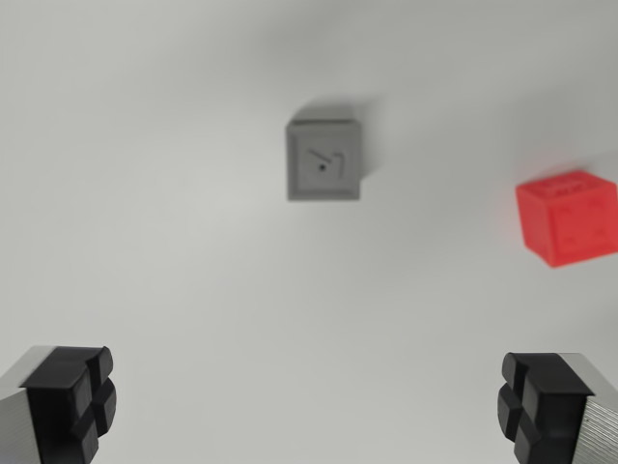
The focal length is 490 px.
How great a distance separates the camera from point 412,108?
0.391 meters

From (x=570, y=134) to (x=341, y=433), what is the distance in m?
0.342

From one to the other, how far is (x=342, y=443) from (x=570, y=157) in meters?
0.337

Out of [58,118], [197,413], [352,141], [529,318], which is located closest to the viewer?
[352,141]

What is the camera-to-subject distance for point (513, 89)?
1.265 feet

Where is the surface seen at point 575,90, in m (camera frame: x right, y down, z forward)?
(0.202, -0.112, 0.385)

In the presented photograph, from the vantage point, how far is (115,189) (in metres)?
0.416

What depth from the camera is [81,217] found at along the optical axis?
42.4 centimetres

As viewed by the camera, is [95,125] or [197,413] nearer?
[95,125]

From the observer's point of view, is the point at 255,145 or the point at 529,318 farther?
the point at 529,318

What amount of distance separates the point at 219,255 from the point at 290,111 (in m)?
0.139

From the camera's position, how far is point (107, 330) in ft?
1.495

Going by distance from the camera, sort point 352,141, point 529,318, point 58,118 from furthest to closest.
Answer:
point 529,318 > point 58,118 > point 352,141

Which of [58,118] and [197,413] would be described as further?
[197,413]

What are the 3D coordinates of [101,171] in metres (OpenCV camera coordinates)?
(-0.179, -0.052, 0.411)

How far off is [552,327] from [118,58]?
0.434 m

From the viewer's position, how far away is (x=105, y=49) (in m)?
0.382

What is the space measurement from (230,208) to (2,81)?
20.4 cm

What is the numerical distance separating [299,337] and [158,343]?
13.2 cm

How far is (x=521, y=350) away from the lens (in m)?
0.454

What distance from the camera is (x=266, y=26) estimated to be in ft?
1.230

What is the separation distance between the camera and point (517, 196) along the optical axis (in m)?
0.409

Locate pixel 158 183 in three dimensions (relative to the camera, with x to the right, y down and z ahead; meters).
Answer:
(-0.133, -0.043, 0.413)
